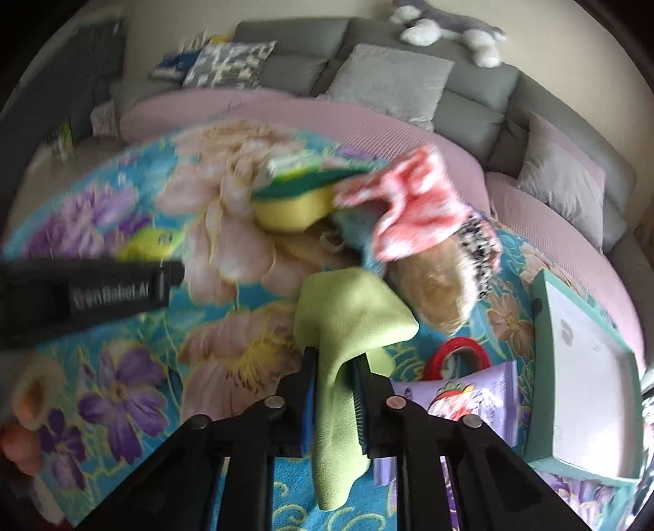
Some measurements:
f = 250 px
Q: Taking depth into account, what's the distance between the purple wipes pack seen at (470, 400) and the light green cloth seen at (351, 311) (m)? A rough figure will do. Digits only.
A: 0.09
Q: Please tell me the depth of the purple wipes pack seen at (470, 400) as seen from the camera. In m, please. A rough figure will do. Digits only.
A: 0.12
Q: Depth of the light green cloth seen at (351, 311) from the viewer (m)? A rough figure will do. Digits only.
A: 0.12
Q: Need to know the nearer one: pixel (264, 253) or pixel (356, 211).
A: pixel (356, 211)
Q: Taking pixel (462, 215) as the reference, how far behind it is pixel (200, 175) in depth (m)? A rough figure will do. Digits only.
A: 0.12
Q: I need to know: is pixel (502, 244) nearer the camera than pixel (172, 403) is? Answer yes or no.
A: no
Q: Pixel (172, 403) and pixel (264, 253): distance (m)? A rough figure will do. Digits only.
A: 0.13
